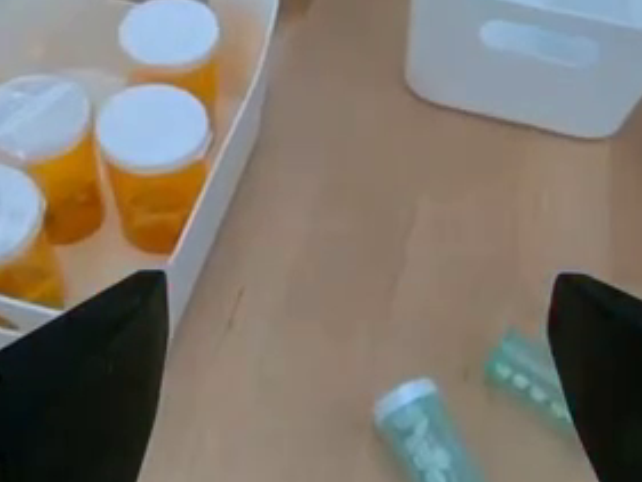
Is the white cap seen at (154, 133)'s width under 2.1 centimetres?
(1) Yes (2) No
2
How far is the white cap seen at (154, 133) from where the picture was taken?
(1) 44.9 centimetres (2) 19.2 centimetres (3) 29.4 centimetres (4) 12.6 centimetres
3
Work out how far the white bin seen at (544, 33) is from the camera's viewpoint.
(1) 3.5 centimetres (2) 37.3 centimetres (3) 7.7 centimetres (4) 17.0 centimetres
2
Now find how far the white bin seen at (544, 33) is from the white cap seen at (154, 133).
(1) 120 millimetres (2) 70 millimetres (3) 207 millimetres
3
